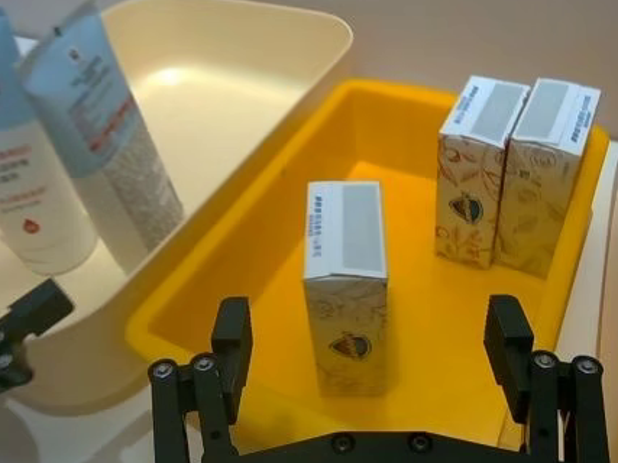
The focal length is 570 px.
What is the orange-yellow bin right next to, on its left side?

a cream-coloured bin

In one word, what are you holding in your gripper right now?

Nothing

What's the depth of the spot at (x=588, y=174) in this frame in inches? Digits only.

11.8

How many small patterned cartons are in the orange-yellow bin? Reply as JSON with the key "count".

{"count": 3}

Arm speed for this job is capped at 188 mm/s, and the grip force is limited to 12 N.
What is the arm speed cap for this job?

188 mm/s

